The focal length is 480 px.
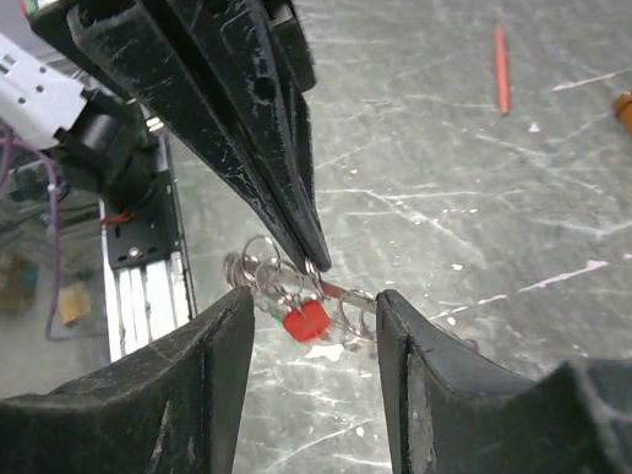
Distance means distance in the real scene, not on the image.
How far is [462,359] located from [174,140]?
1.949 feet

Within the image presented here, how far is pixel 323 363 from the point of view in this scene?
0.49 metres

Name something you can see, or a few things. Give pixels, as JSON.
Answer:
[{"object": "red tag", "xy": [304, 321]}]

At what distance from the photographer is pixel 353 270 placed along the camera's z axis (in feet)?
1.71

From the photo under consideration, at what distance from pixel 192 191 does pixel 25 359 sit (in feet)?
2.03

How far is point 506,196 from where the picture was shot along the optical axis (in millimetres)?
535

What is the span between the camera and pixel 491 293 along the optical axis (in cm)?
49.3

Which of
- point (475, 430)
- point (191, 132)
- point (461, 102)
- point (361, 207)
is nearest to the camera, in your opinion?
point (475, 430)

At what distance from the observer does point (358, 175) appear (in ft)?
1.87

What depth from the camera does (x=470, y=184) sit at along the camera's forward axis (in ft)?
1.79

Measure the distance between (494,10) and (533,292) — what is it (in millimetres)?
401

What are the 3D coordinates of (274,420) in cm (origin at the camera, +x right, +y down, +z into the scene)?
(-4.0, 17.9, 47.1)

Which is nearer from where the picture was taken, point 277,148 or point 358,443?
point 277,148

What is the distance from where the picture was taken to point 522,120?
572 millimetres

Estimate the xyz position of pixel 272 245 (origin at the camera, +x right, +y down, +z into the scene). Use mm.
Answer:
(-49, 10, 544)

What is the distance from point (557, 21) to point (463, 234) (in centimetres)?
34.3

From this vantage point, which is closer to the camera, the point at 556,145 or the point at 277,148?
the point at 277,148

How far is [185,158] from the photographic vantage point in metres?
0.61
